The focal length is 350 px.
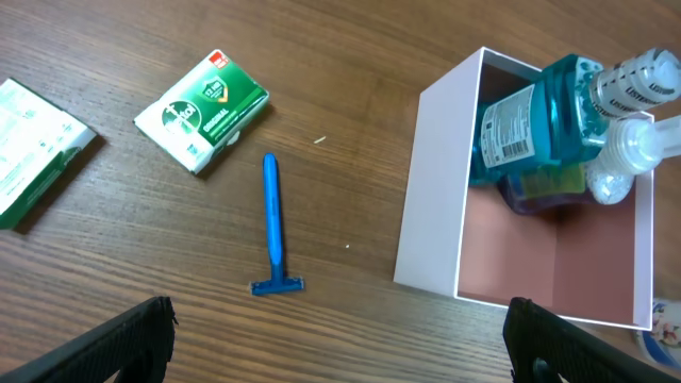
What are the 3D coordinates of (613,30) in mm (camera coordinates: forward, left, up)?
(455, -363, 215)

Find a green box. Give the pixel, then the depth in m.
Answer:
(202, 112), 0.259 m

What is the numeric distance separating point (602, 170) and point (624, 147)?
0.02m

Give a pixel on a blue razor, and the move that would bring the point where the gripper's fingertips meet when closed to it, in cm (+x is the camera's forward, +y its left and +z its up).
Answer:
[275, 226], offset (18.1, 5.2, 0.7)

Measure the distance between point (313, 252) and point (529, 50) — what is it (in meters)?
0.35

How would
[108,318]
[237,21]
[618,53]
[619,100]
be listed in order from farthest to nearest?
[618,53] → [237,21] → [108,318] → [619,100]

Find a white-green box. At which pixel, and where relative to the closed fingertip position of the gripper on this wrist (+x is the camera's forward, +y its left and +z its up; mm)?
(31, 149), offset (130, 203, 62)

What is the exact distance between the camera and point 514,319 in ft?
0.30

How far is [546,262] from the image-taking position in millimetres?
369

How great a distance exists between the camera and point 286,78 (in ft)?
1.02

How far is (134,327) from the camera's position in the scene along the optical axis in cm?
7.8

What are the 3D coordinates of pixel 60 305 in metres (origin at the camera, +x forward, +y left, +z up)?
(0.239, 0.197, -0.080)

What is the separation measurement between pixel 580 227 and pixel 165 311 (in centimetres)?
39.4

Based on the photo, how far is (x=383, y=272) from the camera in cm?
31.3

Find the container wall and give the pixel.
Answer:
(432,192)

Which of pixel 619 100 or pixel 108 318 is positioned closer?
pixel 619 100

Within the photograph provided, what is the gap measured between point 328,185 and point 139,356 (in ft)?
0.77

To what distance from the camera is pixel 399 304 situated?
12.35 inches

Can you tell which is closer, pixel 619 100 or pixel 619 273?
pixel 619 100

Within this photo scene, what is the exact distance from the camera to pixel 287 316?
0.930ft

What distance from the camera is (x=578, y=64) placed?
9.23 inches
